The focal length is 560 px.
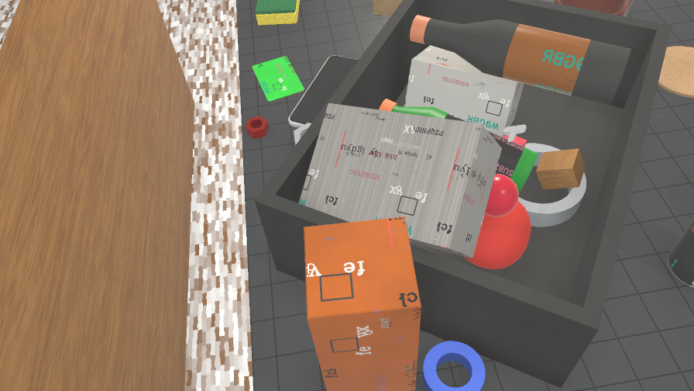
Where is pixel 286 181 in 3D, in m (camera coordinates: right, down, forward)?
(-0.056, -0.013, 0.522)

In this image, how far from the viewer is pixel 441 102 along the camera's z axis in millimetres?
668

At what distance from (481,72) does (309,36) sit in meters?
0.320

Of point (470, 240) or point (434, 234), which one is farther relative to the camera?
point (470, 240)

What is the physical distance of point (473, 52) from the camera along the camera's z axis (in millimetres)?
614

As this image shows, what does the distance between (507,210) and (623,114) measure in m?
0.277

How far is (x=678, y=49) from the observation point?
0.772m

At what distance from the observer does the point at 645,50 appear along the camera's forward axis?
64.1cm

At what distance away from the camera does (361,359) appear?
0.395m

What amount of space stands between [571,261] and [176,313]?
89.1 cm

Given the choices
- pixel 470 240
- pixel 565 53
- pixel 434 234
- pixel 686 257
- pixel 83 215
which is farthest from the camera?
pixel 83 215

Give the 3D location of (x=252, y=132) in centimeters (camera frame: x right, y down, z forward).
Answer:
(-12.1, -8.1, 71.5)

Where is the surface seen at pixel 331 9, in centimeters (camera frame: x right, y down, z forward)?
(-2.4, -29.9, 89.8)

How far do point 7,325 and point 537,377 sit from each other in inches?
21.41

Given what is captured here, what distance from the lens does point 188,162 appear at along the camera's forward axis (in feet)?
5.053

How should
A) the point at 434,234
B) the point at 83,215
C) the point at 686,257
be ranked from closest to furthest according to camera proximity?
the point at 434,234, the point at 686,257, the point at 83,215

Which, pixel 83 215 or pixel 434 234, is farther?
pixel 83 215

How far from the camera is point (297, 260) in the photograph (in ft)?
1.827

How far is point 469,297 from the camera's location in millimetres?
457

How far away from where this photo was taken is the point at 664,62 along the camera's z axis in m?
0.757

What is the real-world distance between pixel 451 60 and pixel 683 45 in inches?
14.57

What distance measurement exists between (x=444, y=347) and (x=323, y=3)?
0.617m

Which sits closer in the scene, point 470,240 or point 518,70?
point 470,240
